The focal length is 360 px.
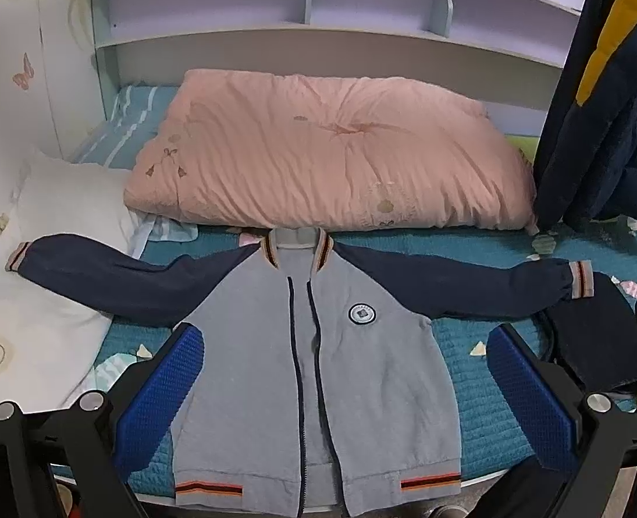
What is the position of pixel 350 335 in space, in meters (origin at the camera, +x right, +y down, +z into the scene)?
(0.057, 0.141, 0.645)

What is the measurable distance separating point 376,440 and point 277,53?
114.8 centimetres

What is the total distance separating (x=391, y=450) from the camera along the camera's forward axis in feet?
1.57

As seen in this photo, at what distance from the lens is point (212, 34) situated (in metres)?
1.00

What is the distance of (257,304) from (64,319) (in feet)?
1.29

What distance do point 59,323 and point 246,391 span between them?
37.8cm

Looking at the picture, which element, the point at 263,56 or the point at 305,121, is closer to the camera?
the point at 305,121

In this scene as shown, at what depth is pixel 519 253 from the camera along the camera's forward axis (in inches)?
31.89

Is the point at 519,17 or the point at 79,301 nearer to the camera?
the point at 79,301

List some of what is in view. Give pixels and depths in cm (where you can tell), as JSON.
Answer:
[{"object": "pink quilt", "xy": [328, 160], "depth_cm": 76.2}, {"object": "white pillow", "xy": [13, 317]}, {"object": "grey jacket", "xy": [374, 375], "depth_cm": 58.2}, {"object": "folded dark garment", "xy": [598, 343], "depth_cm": 55.0}]

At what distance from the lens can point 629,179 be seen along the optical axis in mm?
641

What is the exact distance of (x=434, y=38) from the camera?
957mm

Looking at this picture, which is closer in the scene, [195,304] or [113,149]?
[195,304]

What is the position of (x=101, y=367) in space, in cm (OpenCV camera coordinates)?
(-40.3, 20.8, 55.2)

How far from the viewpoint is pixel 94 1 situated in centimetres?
80.1

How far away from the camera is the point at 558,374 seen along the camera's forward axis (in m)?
0.08

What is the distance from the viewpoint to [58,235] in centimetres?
63.6

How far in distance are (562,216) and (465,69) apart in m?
0.73
